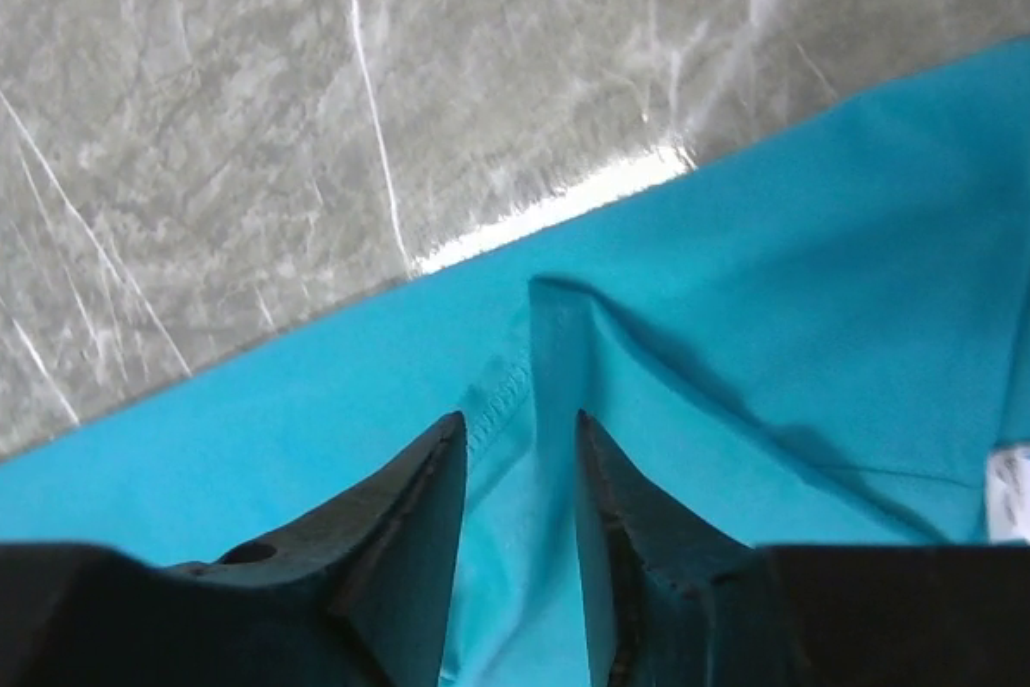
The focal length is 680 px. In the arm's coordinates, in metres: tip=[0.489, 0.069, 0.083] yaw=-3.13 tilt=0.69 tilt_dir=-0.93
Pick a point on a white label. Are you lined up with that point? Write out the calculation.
White label: pixel (1029, 491)
Going straight down, the gripper lands at: (614, 352)
Error right in the image ≈ 0.108 m
Error up in the image ≈ -0.022 m
Image right, in the arm's axes = (cos(yaw), sin(yaw)) = (cos(-3.13), sin(-3.13)) = (-1.000, -0.012)
Image up, in the arm's axes = (-sin(yaw), cos(yaw)) = (0.012, -1.000)
Move = error right * image right + error up * image up = 0.108 * (-1.000, -0.012) + (-0.022) * (0.012, -1.000) = (-0.108, 0.021) m
New position = tip + move = (0.489, 0.069) + (-0.108, 0.021) = (0.381, 0.090) m
Length of the move = sqrt((-0.108)^2 + 0.021^2) = 0.110 m
Lined up (within 0.02 m)? 0.110 >= 0.02, so no
